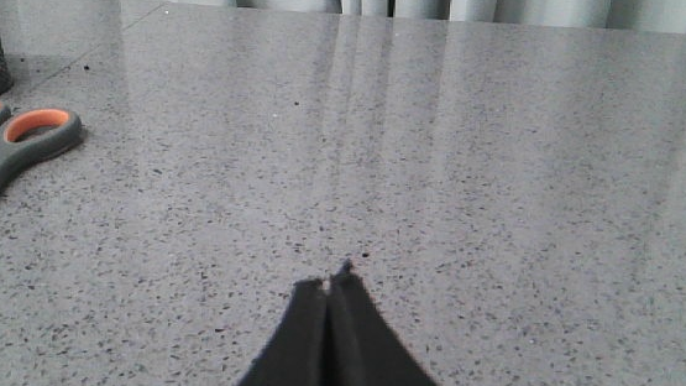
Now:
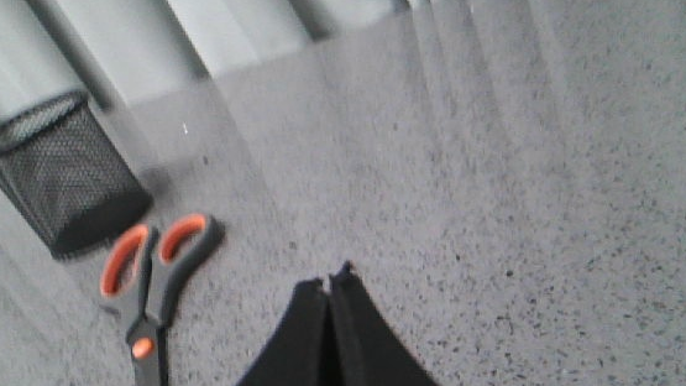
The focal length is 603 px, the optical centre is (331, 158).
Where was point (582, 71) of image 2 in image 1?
[478, 115]
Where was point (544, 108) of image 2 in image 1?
[437, 132]
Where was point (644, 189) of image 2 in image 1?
[503, 223]
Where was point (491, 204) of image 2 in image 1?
[366, 194]
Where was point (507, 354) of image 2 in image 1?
hidden
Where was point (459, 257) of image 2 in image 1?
[322, 229]
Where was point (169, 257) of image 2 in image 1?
[14, 140]
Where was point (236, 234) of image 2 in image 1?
[98, 143]
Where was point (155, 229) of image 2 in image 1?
[7, 109]
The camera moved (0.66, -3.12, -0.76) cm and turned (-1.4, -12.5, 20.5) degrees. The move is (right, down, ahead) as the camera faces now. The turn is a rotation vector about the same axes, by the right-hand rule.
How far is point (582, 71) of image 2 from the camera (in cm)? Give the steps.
In image 1: (478, 115)
Lens distortion: small
With the camera's turn undone = (478, 115) rotated by (1.4, 12.5, -20.5) degrees = (595, 19)
Parallax in y = 19 - 71 = -52 px
Pixels from centre = 19 - 158 = -139 px
Depth = (focal length * move down - pixels from centre * move ahead) / parallax = (603 * (-3.12) - (-139) * (-0.76)) / (-52) = (-1881.36 - 105.64) / (-52) = -1987 / (-52) = 38.2 cm
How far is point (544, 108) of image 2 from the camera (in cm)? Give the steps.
In image 1: (437, 132)
Lens distortion: small
With the camera's turn undone = (437, 132) rotated by (1.4, 12.5, -20.5) degrees = (558, 53)
Parallax in y = 53 - 108 = -55 px
Pixels from centre = 53 - 158 = -105 px
Depth = (focal length * move down - pixels from centre * move ahead) / parallax = (603 * (-3.12) - (-105) * (-0.76)) / (-55) = (-1881.36 - 79.8) / (-55) = -1961.16 / (-55) = 35.7 cm
